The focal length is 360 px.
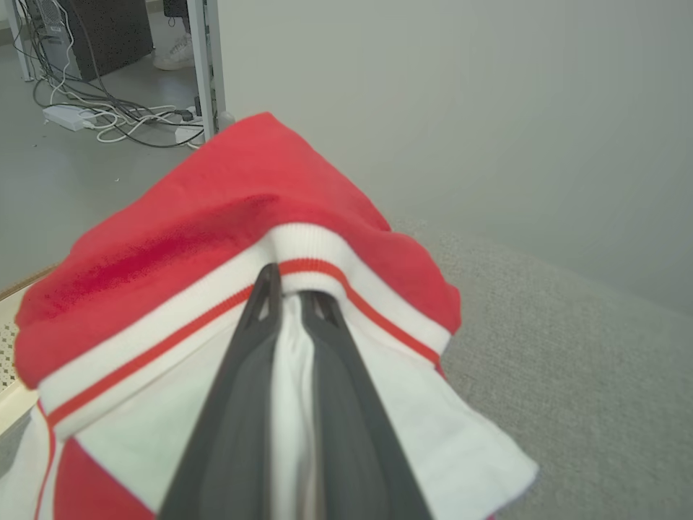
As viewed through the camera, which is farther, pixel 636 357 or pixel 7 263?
pixel 7 263

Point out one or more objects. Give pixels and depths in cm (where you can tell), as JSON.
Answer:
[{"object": "power strip", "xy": [69, 115], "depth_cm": 98.9}, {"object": "garment", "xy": [214, 237]}]

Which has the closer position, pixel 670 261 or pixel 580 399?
pixel 580 399

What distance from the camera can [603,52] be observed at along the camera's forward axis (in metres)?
0.417

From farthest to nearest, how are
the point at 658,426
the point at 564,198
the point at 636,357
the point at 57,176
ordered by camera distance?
1. the point at 57,176
2. the point at 564,198
3. the point at 636,357
4. the point at 658,426

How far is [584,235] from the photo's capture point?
54.9cm

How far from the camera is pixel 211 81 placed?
785mm

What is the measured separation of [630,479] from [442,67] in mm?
491

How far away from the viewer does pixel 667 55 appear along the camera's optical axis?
0.395 meters

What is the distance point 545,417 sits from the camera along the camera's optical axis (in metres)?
0.200

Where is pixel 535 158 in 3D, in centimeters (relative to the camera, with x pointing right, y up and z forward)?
(25.9, 14.1, 51.8)

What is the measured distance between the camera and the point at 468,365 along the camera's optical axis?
8.57 inches

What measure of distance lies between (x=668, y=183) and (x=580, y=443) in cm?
43.0

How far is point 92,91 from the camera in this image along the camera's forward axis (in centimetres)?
111.8

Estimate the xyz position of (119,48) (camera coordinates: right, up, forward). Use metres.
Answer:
(-0.862, 0.813, 1.213)

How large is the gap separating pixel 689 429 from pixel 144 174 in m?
0.982

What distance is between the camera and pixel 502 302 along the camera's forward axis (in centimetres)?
25.9

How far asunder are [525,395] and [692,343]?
14.3 centimetres
